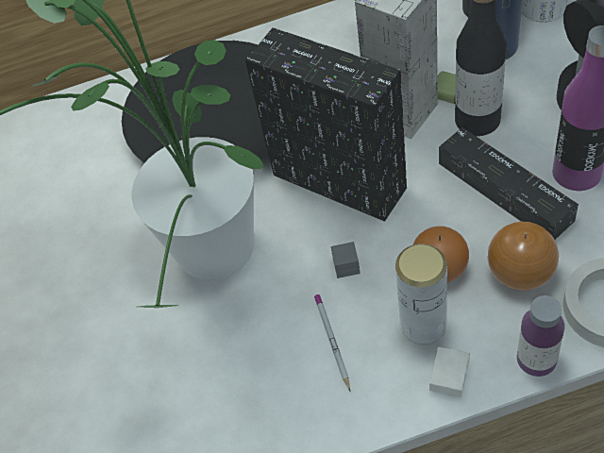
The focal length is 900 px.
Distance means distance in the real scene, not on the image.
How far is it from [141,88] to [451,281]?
0.541 m

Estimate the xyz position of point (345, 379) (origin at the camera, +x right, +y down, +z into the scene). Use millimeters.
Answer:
(49, 172, 1005)

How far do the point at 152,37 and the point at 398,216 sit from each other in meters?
0.633

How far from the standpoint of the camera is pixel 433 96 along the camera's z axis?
120.4 cm

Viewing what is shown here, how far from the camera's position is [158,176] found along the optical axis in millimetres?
1049

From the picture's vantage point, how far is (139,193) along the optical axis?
1.038 m

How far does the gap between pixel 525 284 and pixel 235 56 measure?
56.0cm

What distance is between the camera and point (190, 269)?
1092 mm

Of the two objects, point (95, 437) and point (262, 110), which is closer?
point (95, 437)

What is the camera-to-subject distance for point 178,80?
1.311 meters

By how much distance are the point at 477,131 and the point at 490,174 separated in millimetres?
97

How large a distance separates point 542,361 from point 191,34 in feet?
2.903

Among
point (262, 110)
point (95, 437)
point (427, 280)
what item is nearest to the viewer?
point (427, 280)

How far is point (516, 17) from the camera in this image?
3.945 feet

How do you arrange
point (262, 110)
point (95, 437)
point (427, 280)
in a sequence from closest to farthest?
point (427, 280) → point (95, 437) → point (262, 110)

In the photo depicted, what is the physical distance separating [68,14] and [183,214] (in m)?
0.595

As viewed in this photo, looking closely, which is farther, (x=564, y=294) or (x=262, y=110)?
(x=262, y=110)

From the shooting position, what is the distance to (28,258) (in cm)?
116.9

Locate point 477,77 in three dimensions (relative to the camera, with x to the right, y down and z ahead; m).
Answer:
(0.214, -0.181, 1.102)

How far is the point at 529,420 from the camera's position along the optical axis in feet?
5.782

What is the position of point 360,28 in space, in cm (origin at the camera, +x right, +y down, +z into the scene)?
(7.1, -23.9, 108.8)

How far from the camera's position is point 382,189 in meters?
1.076
